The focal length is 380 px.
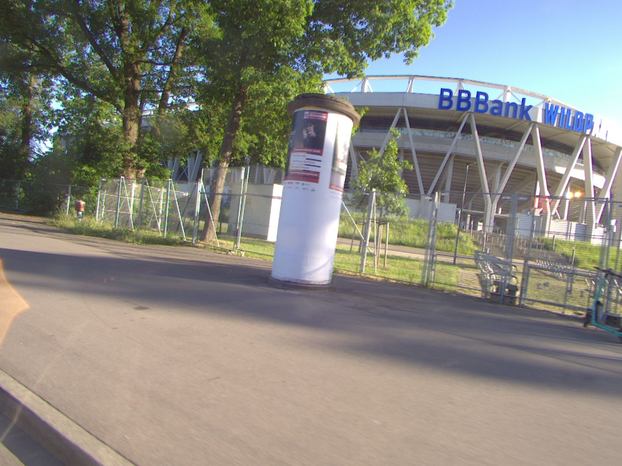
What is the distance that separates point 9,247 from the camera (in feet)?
34.3

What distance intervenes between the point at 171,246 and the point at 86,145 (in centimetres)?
2739

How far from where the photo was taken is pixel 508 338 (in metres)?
5.78

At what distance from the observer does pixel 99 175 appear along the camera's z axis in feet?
77.1

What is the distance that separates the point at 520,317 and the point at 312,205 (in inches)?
197

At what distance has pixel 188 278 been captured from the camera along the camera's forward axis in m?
8.36

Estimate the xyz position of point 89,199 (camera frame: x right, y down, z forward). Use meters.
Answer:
(-12.66, -1.84, 22.97)

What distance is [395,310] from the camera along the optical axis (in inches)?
282

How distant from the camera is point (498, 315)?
7.83 m

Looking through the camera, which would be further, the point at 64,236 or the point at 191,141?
the point at 191,141

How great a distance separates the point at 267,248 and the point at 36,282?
1270cm

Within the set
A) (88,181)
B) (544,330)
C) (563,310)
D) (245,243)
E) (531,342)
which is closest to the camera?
(531,342)

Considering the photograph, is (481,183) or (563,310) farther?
(481,183)

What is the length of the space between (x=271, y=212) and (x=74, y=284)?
1779 cm

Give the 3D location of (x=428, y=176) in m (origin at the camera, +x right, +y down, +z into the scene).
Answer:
(22.16, -10.28, 70.93)

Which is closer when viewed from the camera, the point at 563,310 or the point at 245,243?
the point at 563,310

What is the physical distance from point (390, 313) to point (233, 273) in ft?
14.4

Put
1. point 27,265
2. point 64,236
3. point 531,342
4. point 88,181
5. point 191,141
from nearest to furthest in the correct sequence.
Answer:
1. point 531,342
2. point 27,265
3. point 64,236
4. point 88,181
5. point 191,141

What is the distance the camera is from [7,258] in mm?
8704

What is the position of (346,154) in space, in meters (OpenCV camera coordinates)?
(0.81, -1.68, 8.54)

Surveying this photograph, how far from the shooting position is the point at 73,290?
20.9 ft

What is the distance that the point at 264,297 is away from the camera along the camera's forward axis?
7.09 metres

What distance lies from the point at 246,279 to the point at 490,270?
7620 millimetres
